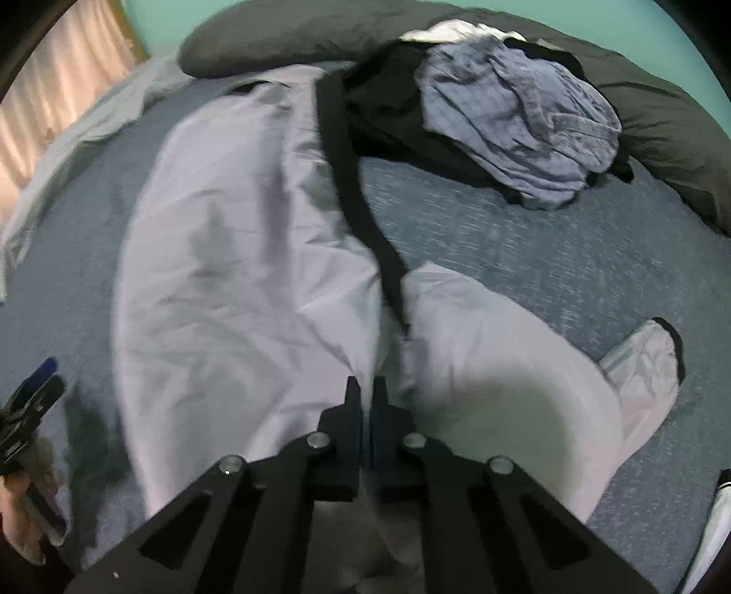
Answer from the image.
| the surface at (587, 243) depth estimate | 25.6cm. |
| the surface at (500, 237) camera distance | 26.4cm. |
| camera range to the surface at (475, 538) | 4.2cm. |
